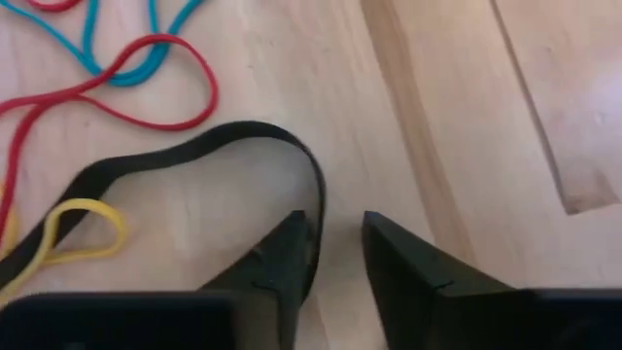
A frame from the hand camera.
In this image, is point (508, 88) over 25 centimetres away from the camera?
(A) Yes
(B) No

B

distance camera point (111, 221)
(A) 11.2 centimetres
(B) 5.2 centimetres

A

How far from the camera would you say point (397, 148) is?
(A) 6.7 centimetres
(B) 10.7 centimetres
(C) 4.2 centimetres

B

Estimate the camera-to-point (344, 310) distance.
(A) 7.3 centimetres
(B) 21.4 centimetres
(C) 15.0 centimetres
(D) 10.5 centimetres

D

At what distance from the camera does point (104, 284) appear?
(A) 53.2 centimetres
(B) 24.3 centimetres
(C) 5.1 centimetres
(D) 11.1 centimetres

D

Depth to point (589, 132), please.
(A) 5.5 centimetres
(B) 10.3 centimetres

B

